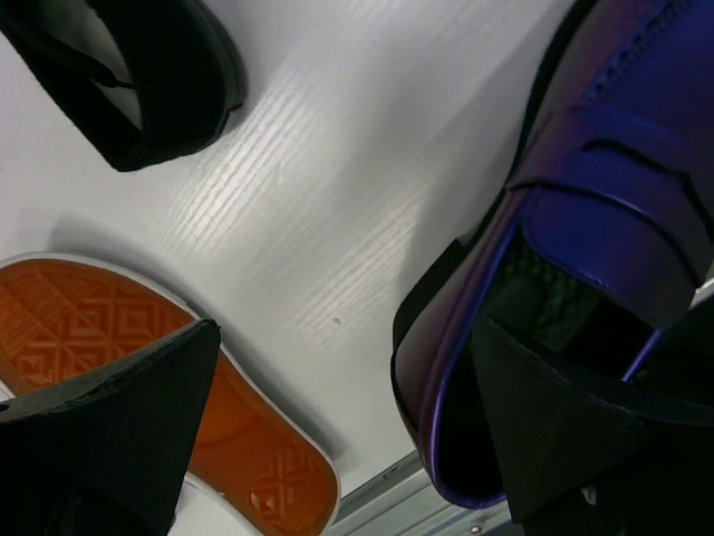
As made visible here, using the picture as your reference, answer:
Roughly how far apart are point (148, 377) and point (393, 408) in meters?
0.228

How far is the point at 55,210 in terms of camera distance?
25.2cm

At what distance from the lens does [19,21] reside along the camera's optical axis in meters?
0.162

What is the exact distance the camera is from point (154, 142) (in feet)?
0.545

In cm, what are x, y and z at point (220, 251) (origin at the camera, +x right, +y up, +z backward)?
(-8.1, 1.1, -25.7)

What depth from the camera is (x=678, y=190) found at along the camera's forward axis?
0.146 meters

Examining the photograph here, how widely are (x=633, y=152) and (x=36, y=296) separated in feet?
0.916

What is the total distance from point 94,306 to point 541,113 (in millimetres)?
243

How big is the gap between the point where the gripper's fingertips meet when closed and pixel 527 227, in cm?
7.2

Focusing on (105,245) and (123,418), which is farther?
(105,245)

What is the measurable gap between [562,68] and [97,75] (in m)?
0.190

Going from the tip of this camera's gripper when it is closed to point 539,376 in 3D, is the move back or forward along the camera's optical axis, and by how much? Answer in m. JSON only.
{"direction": "back", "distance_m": 0.056}

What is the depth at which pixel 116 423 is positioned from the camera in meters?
0.087

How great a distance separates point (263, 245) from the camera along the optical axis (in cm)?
25.3

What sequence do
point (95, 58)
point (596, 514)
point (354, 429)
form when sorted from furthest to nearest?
1. point (354, 429)
2. point (95, 58)
3. point (596, 514)

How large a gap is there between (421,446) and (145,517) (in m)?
0.113

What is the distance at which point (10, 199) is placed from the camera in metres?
0.250

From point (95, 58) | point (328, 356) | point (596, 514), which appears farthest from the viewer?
point (328, 356)

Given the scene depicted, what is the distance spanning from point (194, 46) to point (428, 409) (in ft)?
0.564

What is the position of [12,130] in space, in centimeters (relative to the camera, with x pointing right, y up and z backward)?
(-18.4, 7.5, -23.1)

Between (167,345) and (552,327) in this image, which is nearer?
(167,345)

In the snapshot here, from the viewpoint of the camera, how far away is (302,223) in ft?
0.806

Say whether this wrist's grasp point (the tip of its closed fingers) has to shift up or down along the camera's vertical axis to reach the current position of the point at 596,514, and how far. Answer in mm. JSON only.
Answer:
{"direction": "down", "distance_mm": 21}

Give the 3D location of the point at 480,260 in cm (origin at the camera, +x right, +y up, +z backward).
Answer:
(4.6, 0.4, -16.8)

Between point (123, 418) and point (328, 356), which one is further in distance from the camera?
point (328, 356)

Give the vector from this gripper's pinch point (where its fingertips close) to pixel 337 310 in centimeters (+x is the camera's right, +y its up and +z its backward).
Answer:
(-0.8, -0.5, -12.2)

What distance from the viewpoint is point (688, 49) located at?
15.0 cm
